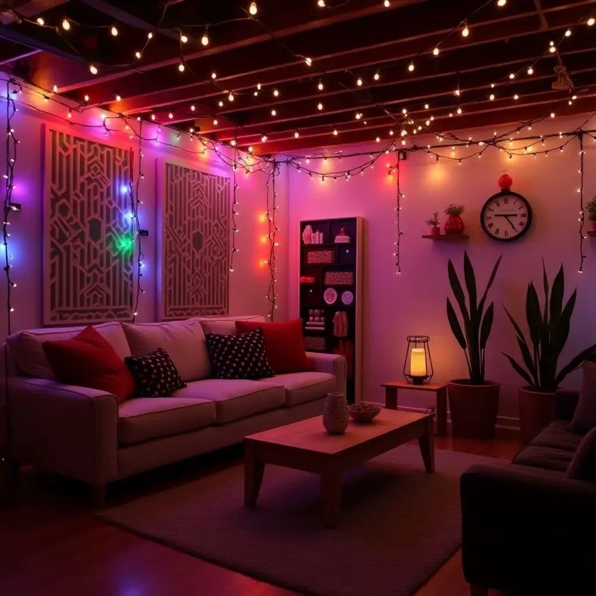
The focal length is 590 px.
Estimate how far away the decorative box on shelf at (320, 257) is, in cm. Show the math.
Edges: (306, 258), (335, 256)
True size ≈ 29.4 cm
Size in the image = √((335 − 306)² + (258 − 256)²) = 29 px
Distance from the camera = focal length × true size / size in the image = 590 × 29.4 / 29 = 598.1 cm
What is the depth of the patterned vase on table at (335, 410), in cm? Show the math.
Edges: (335, 392), (335, 434)
True size ≈ 22.9 cm
Size in the image = 434 − 392 = 42 px
Distance from the camera = focal length × true size / size in the image = 590 × 22.9 / 42 = 321.7 cm
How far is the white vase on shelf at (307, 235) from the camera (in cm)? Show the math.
Edges: (308, 224), (306, 244)
True size ≈ 20.7 cm
Size in the image = √((308 − 306)² + (244 − 224)²) = 20 px
Distance from the camera = focal length × true size / size in the image = 590 × 20.7 / 20 = 610.6 cm
